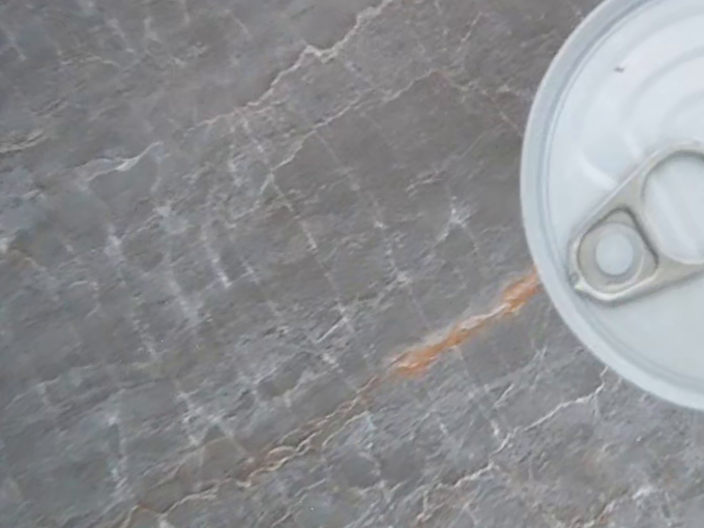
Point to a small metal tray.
no small metal tray in this image

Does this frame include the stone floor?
yes

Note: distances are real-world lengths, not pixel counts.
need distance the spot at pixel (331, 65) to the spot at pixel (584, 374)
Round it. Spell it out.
eleven centimetres

